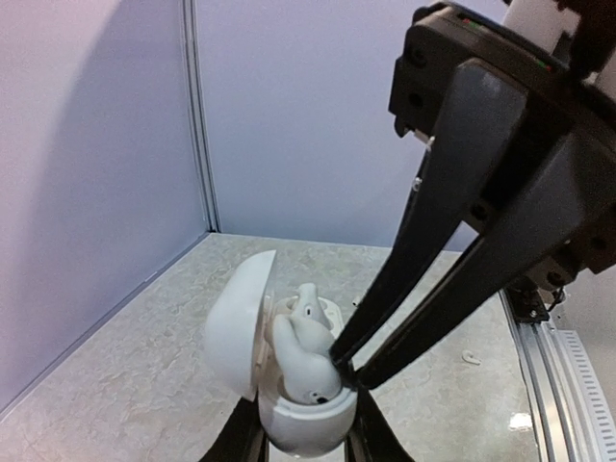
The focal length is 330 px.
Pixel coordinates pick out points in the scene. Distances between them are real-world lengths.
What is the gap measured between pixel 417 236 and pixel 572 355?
1.735 feet

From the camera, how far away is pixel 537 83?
62 millimetres

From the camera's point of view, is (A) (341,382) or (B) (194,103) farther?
(B) (194,103)

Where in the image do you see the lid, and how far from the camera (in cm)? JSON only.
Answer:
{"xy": [234, 325], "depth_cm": 6.9}

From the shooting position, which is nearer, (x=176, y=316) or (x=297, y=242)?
(x=176, y=316)

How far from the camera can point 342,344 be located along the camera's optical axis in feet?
0.226

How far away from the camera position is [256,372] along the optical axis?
68mm

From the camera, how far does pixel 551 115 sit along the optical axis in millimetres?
62

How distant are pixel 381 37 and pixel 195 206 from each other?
643 mm

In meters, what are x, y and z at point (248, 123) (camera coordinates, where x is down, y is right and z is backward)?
(-0.261, -0.144, -0.798)

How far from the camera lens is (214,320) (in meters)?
0.071

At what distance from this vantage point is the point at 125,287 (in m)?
0.628

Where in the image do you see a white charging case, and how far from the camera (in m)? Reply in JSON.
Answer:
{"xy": [300, 416], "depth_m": 0.062}

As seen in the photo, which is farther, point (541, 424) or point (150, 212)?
point (150, 212)

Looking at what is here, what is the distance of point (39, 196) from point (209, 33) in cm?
57.8

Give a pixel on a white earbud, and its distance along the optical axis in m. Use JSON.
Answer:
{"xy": [303, 351], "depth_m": 0.071}

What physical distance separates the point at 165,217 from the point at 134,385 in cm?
44.6

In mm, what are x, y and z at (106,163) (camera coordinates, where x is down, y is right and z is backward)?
(-125, -393, -559)

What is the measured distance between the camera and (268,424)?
6.6 cm

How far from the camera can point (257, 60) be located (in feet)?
2.372
